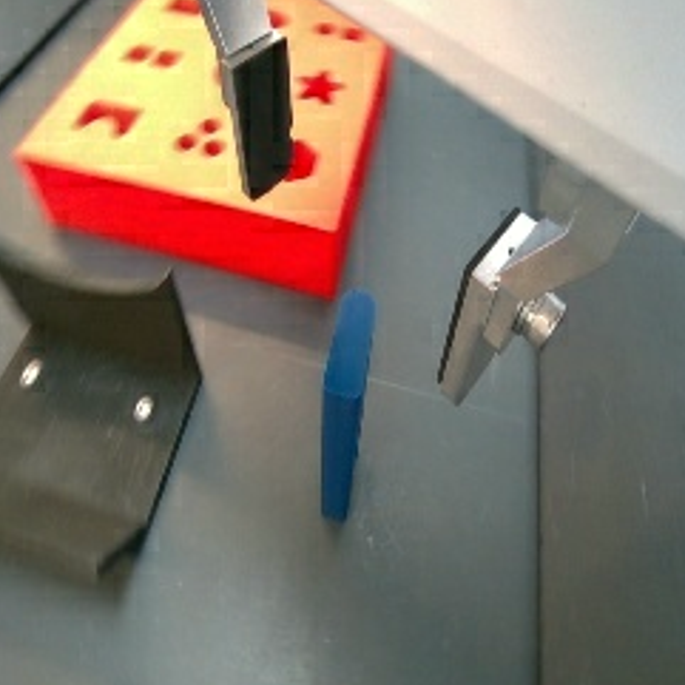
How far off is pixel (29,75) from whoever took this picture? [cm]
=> 42.7cm
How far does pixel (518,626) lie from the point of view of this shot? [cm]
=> 22.4cm
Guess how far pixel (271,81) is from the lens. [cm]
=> 13.7cm
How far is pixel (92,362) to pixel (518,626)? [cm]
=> 27.0cm
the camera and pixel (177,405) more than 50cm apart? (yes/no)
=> No
